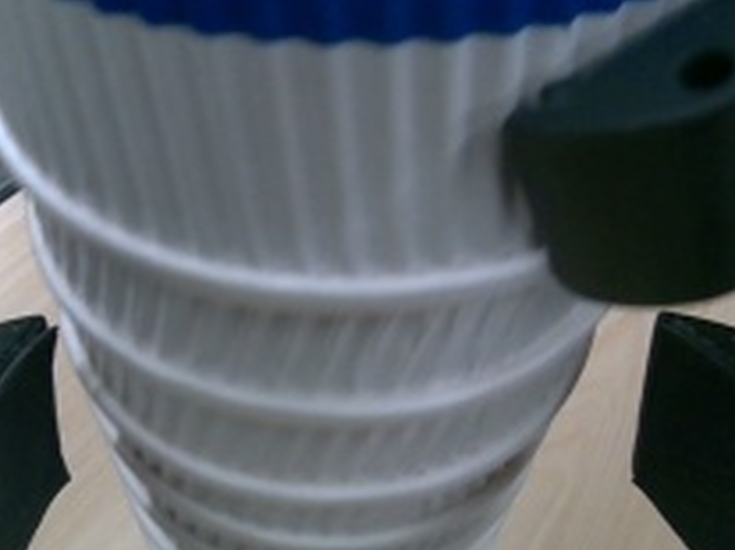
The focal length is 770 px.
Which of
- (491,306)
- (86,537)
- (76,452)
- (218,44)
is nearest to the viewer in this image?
(218,44)

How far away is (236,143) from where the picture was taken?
0.061m

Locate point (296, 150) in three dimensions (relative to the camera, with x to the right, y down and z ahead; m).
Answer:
(-0.006, -0.010, 0.061)

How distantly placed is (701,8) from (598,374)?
15.46 inches

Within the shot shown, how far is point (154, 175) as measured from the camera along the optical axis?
0.065m

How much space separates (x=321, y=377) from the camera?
0.078 m

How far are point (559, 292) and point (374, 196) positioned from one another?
0.025m

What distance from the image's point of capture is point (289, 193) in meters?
0.064

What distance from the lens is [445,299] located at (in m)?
0.072

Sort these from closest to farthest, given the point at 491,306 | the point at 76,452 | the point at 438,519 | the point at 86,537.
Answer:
the point at 491,306
the point at 438,519
the point at 86,537
the point at 76,452

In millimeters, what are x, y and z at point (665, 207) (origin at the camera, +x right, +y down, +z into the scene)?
(21, -5, 57)

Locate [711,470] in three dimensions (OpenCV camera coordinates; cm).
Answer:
(3.4, 2.0, 8.1)

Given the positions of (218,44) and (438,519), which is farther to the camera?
(438,519)

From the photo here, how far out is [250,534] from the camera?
10.2 cm

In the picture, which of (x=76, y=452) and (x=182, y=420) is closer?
(x=182, y=420)

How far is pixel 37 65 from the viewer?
0.208ft

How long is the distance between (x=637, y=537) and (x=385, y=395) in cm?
33.1

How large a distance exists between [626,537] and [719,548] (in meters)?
0.313

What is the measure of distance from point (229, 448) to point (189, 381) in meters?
0.013

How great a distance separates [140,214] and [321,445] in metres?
0.034

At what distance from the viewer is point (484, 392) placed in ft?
0.279

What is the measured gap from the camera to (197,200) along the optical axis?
66mm
